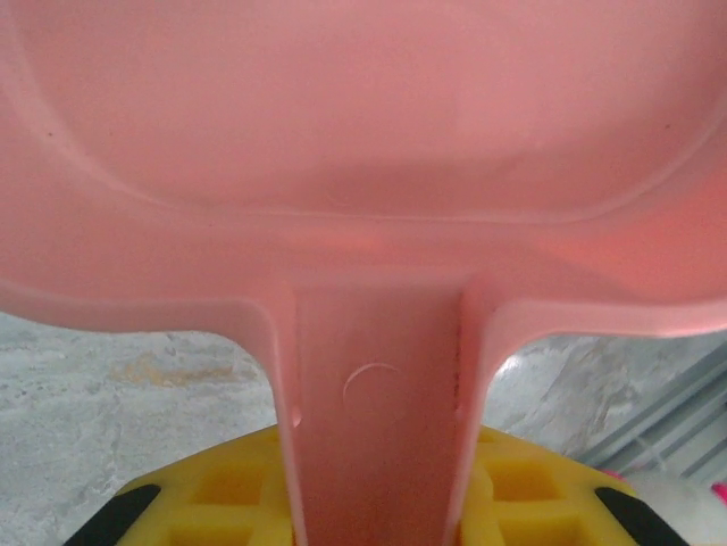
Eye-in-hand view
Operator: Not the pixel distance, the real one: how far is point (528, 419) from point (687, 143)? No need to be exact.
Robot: Around 13 inches
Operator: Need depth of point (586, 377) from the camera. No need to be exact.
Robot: Around 15 inches
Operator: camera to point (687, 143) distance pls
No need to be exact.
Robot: Around 3 inches
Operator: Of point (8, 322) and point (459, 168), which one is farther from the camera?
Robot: Point (8, 322)
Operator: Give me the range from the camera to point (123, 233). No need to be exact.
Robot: Around 3 inches
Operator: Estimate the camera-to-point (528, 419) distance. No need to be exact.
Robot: Around 14 inches
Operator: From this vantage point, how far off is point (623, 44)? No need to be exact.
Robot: Around 3 inches
